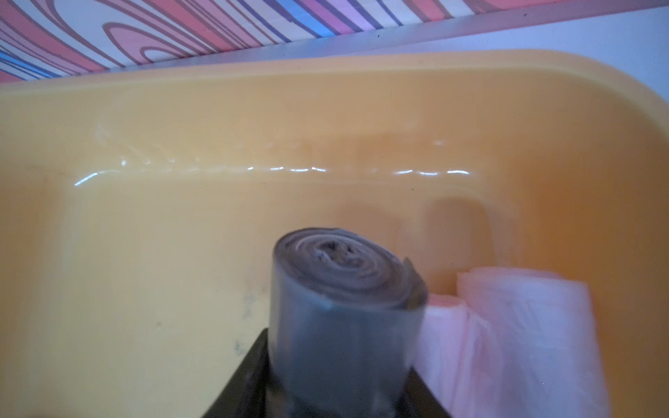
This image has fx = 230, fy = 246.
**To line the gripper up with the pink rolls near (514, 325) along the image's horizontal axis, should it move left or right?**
Right

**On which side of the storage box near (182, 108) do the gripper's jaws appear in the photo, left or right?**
Right

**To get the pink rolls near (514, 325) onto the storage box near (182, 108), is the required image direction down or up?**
Up

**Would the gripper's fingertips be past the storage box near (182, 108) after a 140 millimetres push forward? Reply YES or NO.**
YES

